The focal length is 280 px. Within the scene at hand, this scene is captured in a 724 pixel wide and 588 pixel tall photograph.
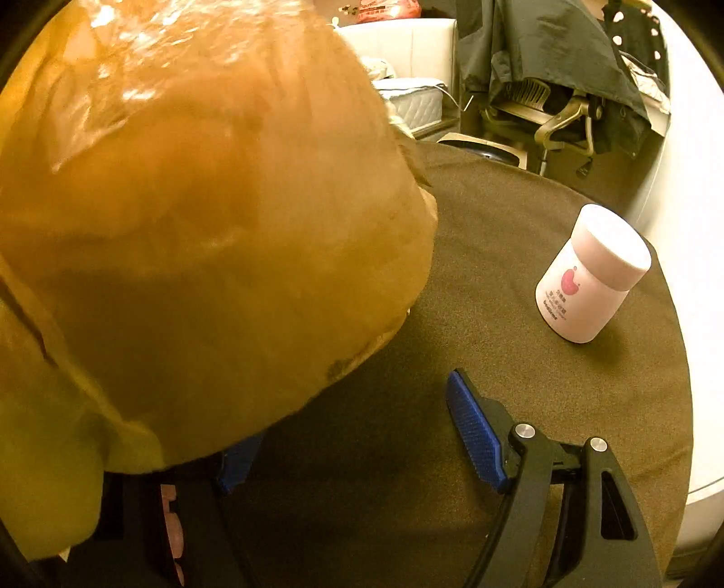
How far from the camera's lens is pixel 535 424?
0.109m

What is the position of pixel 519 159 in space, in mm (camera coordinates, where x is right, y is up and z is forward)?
(505, 461, 703)

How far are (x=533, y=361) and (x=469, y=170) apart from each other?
0.184 meters

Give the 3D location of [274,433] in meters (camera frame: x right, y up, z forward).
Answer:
(-0.039, -0.058, 0.113)

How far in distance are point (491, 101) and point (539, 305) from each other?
980mm

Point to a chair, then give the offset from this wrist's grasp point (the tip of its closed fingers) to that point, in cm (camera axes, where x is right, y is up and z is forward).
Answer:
(565, 113), offset (63.9, 63.5, 41.3)

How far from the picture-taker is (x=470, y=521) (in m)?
0.084

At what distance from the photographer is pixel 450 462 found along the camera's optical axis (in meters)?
0.102

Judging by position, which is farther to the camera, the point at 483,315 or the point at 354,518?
the point at 483,315

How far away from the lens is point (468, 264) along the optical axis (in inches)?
6.65

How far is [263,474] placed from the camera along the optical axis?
100 millimetres

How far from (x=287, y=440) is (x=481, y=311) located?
0.121 metres

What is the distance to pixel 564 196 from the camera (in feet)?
0.676

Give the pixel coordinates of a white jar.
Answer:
[593, 276]

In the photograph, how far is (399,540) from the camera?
0.269 feet

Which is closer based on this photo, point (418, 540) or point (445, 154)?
point (418, 540)

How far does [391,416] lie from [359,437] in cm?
1.7

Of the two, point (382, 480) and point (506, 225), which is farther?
point (506, 225)

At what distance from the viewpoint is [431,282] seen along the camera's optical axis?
162 millimetres
